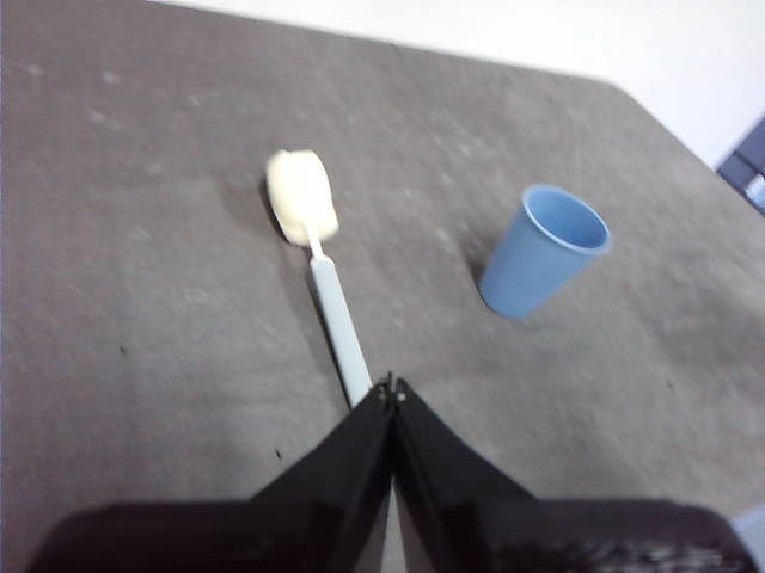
Turning the camera which way, left or right, would fail to move the cup toward the centre of the frame?
Answer: Left.
Working right-to-left across the frame, which of the cup and the grey handle gets handled last, the cup or the grey handle?
Answer: The grey handle.
A curtain is raised over the photo from its bottom edge. Which of the grey handle or the cup gets covered first?
Answer: The grey handle.
